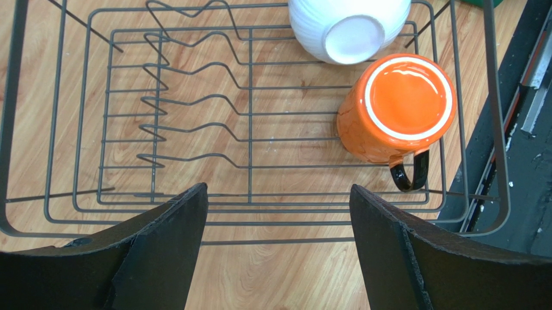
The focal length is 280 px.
Input: Which side of the orange mug do I put my fingers on to slide it closer to the gripper, right or left, in the camera view? Return JSON.
Output: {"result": "right"}
Input: In an image editor, if I drag the orange mug horizontally until it overlaps the gripper, which direction, right or left, do I drag? Return JSON.
Output: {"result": "left"}
